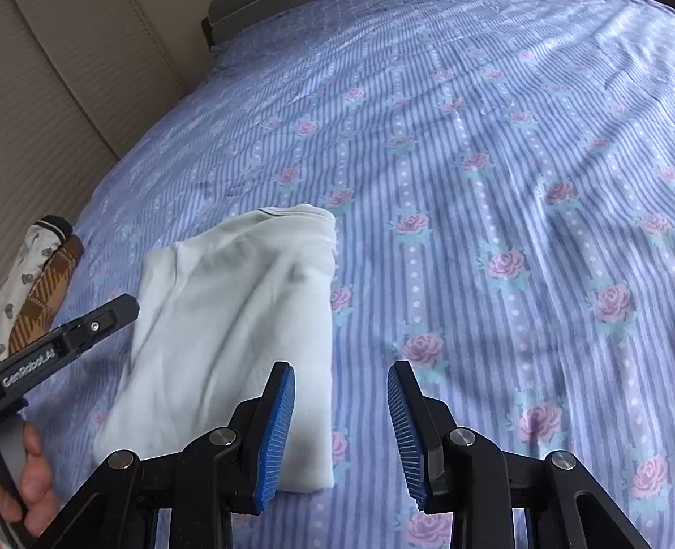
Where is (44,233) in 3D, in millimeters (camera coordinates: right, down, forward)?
(-464, -66, 405)

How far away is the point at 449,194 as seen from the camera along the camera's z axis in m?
0.22

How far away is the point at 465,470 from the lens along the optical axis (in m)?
0.07

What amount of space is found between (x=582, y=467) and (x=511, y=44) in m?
0.46

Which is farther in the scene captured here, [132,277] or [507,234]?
[132,277]

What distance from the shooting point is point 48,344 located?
0.419 feet

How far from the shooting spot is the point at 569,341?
5.38 inches

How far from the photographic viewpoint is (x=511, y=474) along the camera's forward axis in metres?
0.06

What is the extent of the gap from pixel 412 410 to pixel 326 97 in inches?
15.32

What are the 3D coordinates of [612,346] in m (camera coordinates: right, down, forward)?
(0.131, 0.034, 0.125)

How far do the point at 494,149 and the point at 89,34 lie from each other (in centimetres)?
207.4

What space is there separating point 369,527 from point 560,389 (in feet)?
0.35

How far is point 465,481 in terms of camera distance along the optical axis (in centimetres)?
6.2

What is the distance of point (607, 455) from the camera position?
0.10 metres

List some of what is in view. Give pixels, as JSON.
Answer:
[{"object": "white printed garment", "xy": [24, 279]}]

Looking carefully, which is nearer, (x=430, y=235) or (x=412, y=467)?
(x=412, y=467)

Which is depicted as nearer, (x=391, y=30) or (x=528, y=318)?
(x=528, y=318)

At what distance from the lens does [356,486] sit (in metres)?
0.14
